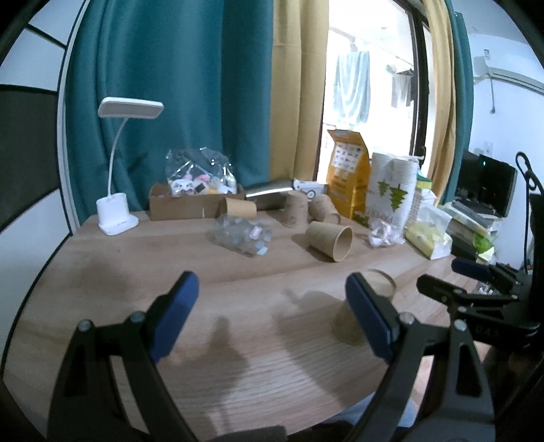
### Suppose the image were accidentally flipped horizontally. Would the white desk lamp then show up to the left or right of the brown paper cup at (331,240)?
right

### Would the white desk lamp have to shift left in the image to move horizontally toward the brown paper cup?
no

